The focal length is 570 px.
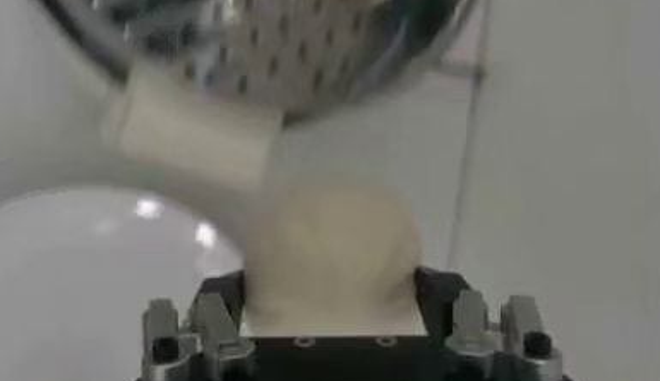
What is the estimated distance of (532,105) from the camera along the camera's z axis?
0.567 m

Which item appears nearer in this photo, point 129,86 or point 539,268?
point 129,86

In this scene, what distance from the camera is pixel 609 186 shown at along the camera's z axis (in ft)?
1.577

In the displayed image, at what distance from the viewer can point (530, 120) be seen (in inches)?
22.21

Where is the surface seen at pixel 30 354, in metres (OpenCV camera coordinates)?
(-0.229, 0.124, 0.426)

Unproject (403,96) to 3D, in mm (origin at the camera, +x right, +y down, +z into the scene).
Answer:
(76, -98, 588)

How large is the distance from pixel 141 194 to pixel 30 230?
85mm

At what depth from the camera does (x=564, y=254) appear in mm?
503

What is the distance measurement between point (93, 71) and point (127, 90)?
7.53 inches

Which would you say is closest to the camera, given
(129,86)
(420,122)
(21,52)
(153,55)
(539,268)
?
(129,86)

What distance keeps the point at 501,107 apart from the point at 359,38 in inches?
10.39

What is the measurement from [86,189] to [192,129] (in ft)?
0.590

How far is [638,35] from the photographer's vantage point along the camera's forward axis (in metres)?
0.487

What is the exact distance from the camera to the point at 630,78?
1.595 ft

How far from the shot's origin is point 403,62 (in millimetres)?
348

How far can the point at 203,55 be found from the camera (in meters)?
0.349

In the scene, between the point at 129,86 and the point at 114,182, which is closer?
the point at 129,86

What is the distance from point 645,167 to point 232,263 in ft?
1.130

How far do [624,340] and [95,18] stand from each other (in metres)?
0.440

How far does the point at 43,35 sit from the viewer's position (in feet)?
1.429

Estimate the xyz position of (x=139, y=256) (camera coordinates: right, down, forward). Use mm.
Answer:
(-156, 53, 458)

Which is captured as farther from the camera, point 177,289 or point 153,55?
point 177,289

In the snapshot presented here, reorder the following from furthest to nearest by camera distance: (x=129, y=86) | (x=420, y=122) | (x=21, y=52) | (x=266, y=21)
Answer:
1. (x=420, y=122)
2. (x=21, y=52)
3. (x=266, y=21)
4. (x=129, y=86)
